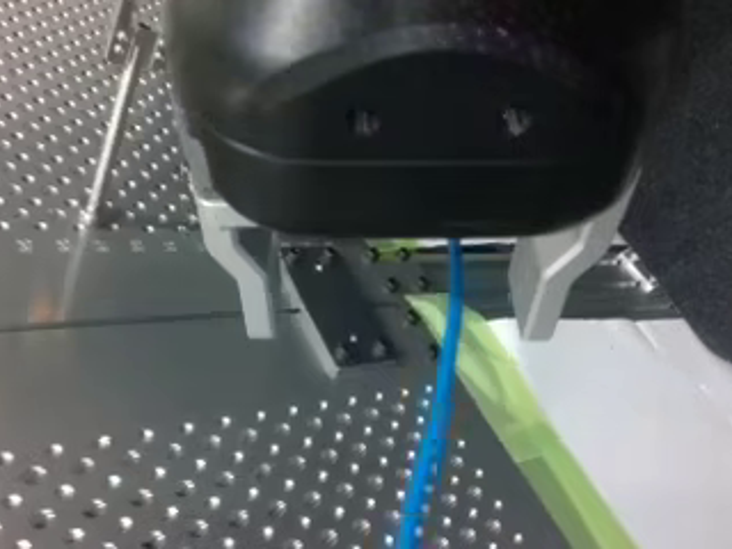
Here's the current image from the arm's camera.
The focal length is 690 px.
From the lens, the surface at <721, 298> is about 64.5 cm away.
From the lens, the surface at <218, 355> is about 37.3 cm away.
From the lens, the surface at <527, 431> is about 44.6 cm away.
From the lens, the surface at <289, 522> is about 32.1 cm away.
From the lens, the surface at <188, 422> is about 33.5 cm away.
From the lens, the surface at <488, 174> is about 8.7 cm away.
